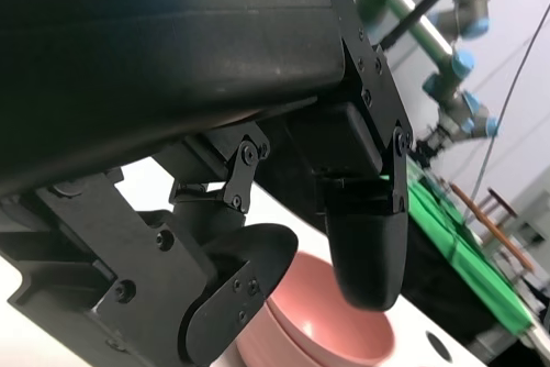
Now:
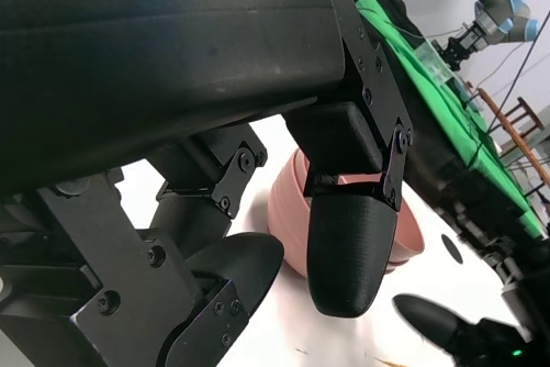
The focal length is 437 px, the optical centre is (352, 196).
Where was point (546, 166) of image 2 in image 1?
[526, 253]
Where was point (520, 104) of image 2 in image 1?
[491, 195]
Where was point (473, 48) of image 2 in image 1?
[440, 147]
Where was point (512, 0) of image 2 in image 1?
[469, 103]
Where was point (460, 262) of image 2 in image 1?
[449, 360]
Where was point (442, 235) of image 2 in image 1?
[427, 332]
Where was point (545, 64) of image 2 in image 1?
[509, 157]
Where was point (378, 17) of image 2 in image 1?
hidden
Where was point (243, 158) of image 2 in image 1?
moved
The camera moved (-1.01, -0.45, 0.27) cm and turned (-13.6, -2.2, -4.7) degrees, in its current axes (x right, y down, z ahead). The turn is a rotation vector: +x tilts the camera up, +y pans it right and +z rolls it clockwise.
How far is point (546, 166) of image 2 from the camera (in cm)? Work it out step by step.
Same point in image 1: (526, 253)
Lens distortion: small
Corrected for the turn = (526, 253) rotated by (13.6, 2.2, 4.7) degrees = (544, 164)
Shift in x = 544 - 546 = -2 px, too small to triangulate
Depth ≈ 171.1 cm
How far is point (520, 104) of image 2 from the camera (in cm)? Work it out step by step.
Same point in image 1: (491, 195)
Lens distortion: small
Corrected for the turn = (491, 195) rotated by (13.6, 2.2, 4.7) degrees = (518, 101)
Shift in y = 101 - 104 = -3 px, too small to triangulate
Depth ≈ 135.5 cm
